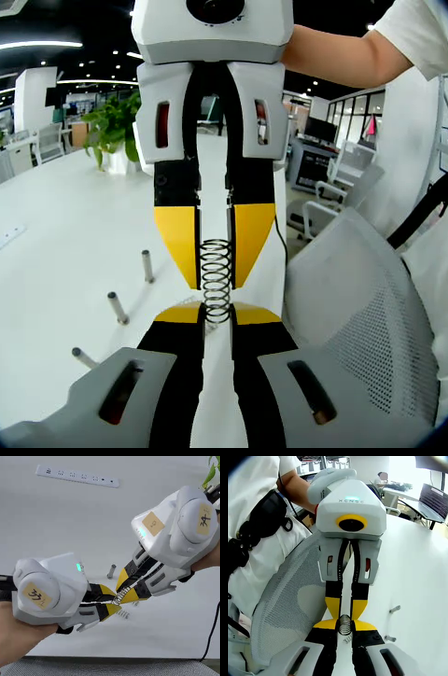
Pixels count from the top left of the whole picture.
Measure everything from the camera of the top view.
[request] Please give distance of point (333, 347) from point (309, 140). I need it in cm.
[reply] 329.1 cm
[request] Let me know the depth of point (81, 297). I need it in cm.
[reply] 22.1 cm
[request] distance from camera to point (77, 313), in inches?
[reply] 7.8 in
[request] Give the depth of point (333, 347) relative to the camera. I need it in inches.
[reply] 7.0 in
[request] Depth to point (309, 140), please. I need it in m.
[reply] 2.813 m
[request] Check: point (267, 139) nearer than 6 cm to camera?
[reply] no
